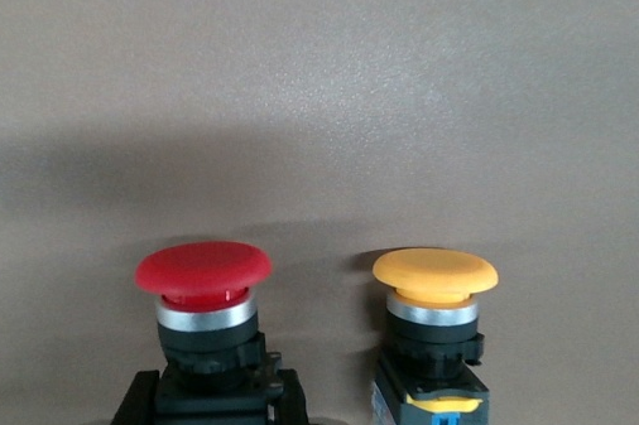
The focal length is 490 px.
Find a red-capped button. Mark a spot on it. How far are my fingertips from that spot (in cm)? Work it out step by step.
Where the fingertips would meet: pixel (215, 396), depth ~ 16.4 cm
Red-capped button: pixel (201, 276), depth ~ 13.4 cm
Ahead = object depth - fingertip depth = 13.4 - 16.4 = -3.0 cm
Right of the fingertips ~ -0.2 cm
Down from the fingertips ~ -4.4 cm
Distance = sqrt(ahead**2 + right**2 + down**2) = sqrt((-3.0)**2 + (-0.2)**2 + (-4.4)**2) = 5.3 cm
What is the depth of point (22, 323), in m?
0.185
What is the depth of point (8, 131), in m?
0.172
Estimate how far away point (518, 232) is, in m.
0.178
